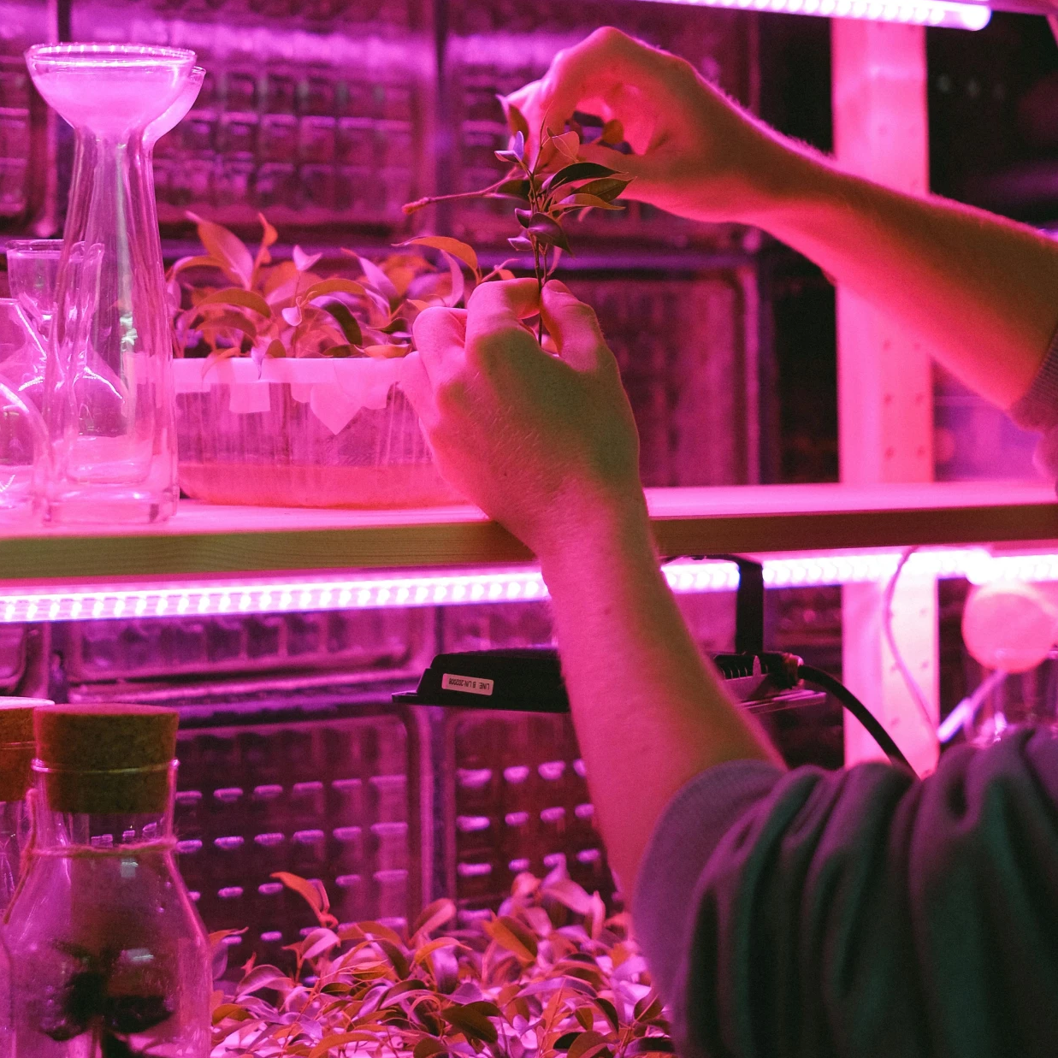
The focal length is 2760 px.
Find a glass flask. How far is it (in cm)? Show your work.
Location: (127, 284)
Endpoints: (110, 525), (114, 46)
Apparent size = √((114 - 110)² + (525 - 46)²) = 479 px
Actual size ≈ 28.3 cm
Depth = focal length · actual size / apparent size = 2760 · 28.3 / 479 = 163.1 cm
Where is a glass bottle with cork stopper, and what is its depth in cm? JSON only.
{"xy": [112, 967], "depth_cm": 158.0}
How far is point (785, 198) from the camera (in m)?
1.858
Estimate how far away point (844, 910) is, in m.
1.407
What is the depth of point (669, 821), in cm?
145.9
